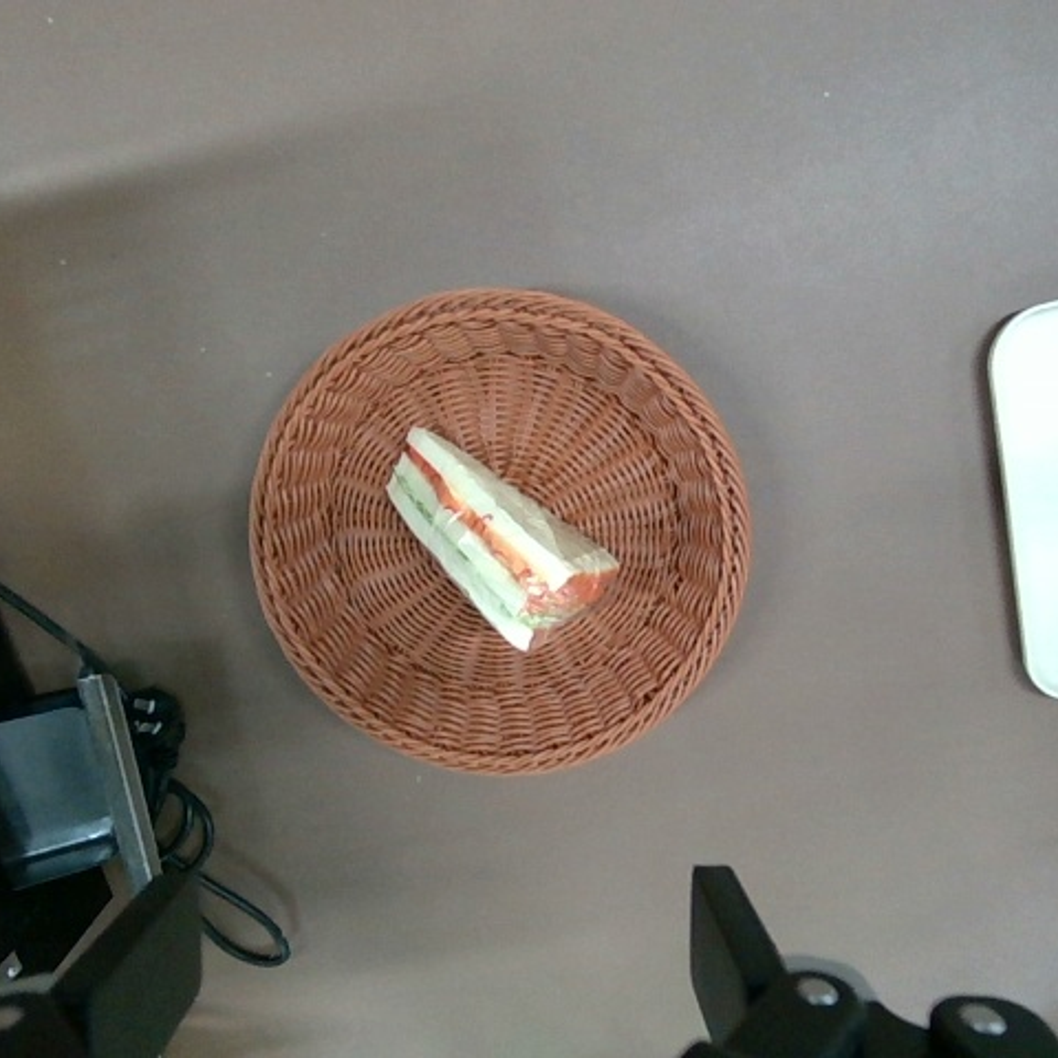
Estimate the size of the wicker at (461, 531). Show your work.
Physical size ~ 29.4 cm
Edges: (252, 531), (748, 531)
Size in the image = 748 - 252 = 496 px
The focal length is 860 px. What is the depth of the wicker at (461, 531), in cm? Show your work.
Depth = focal length * physical size / size in the image = 860 * 29.4 / 496 = 51.0 cm
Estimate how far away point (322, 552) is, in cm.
53.6
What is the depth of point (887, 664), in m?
0.58
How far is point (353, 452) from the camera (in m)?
0.53
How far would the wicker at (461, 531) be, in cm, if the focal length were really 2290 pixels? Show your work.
Depth = focal length * physical size / size in the image = 2290 * 29.4 / 496 = 135.7 cm
